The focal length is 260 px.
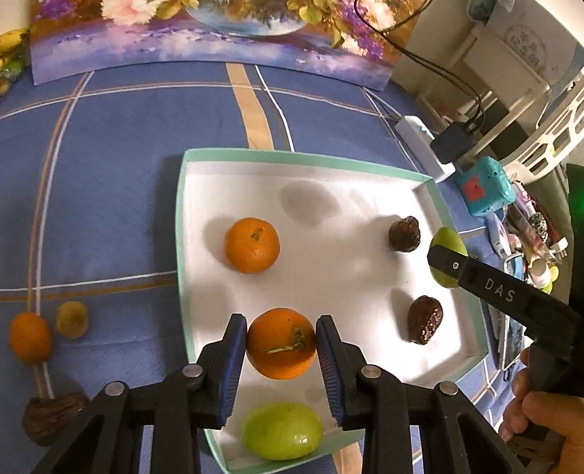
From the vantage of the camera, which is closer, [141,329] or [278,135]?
[141,329]

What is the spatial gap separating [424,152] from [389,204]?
15.0 centimetres

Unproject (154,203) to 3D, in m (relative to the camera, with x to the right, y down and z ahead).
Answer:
(-0.107, -0.027, 0.184)

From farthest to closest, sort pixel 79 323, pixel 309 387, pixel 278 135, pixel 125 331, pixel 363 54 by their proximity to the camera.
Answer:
pixel 363 54 > pixel 278 135 > pixel 309 387 > pixel 125 331 > pixel 79 323

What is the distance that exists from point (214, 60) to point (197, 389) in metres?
0.380

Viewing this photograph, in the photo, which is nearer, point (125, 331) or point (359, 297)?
point (125, 331)

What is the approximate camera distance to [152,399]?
0.196ft

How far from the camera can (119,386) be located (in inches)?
2.24

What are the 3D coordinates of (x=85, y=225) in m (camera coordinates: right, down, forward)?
(-0.156, -0.011, 0.154)

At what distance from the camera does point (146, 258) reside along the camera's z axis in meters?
0.165

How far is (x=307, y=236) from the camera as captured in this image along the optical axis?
22.0 cm

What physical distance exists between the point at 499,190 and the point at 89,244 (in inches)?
19.77

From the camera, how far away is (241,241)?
16.5 cm

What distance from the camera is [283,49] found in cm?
31.3

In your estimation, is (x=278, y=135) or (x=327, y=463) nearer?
(x=327, y=463)

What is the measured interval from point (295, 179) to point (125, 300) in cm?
17.8

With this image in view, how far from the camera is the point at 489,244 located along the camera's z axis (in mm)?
359

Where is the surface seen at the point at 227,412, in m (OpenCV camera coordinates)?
(-0.019, 0.054, 0.066)

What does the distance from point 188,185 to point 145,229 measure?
49mm

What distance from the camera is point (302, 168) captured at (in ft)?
0.774

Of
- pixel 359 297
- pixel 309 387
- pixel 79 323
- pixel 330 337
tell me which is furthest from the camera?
pixel 359 297

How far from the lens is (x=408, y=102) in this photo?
47.3 cm

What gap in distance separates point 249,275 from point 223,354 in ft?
0.348
